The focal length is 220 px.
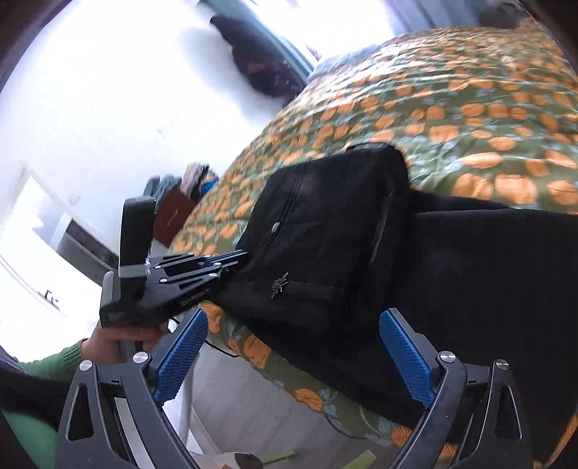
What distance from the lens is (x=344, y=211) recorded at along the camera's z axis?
169mm

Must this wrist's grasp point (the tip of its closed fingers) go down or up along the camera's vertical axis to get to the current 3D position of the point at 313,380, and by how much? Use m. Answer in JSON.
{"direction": "down", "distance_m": 0.068}

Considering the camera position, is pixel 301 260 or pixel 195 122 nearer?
pixel 301 260

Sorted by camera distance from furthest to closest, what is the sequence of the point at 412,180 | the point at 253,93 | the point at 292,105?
the point at 253,93
the point at 292,105
the point at 412,180

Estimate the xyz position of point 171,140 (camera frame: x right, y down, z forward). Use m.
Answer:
(-1.115, -0.982, 1.640)

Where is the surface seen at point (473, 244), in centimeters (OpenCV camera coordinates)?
(13.7, -0.3, 12.7)

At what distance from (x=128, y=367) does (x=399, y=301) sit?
0.531 feet

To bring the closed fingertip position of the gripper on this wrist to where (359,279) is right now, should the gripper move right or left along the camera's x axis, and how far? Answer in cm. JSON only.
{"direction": "right", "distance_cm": 4.5}

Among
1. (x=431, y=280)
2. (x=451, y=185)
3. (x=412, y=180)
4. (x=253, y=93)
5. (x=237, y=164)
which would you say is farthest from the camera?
(x=253, y=93)

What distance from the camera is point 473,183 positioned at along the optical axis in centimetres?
15.6

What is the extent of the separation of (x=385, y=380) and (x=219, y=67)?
2.756 m

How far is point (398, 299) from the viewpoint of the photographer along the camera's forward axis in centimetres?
14.5

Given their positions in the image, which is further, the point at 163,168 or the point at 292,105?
the point at 163,168

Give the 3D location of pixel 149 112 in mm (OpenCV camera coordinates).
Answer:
(-1312, -1242, 1431)

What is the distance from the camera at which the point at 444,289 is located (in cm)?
12.7

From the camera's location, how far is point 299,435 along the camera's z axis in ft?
1.679

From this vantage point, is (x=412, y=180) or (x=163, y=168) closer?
(x=412, y=180)

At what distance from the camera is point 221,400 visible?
2.456 feet

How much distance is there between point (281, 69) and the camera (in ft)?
6.044

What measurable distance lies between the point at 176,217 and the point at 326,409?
5.155ft

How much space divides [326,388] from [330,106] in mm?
572

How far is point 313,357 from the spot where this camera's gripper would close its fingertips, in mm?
59

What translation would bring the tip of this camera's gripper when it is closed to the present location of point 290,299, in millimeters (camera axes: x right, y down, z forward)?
(-3, 3, 35)

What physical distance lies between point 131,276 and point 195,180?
168.9cm

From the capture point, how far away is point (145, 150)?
4.930 ft

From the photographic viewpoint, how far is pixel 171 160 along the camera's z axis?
1.686m

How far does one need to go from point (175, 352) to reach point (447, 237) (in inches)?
7.49
